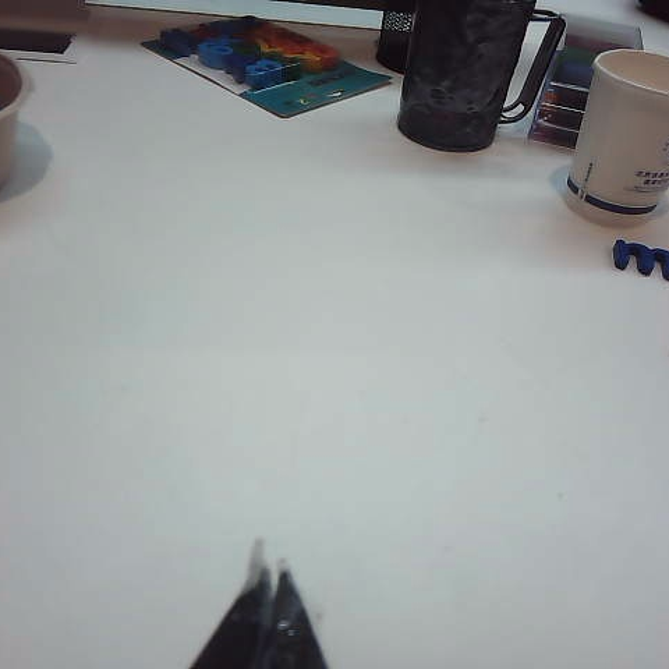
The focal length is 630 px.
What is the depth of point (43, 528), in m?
0.205
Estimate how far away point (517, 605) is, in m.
0.202
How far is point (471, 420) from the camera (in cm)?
25.9
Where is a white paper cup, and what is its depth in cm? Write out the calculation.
Position in the image: (651, 105)
Edge pixels: (630, 223), (668, 57)
Apparent size = sqrt((668 - 630)**2 + (223 - 57)**2) = 170 px
Real size ~ 9.9 cm
Distance from the camera = focal length * real size / apparent size = 630 * 9.9 / 170 = 36.7 cm
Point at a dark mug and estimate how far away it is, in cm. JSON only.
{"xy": [466, 42], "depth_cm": 40.5}
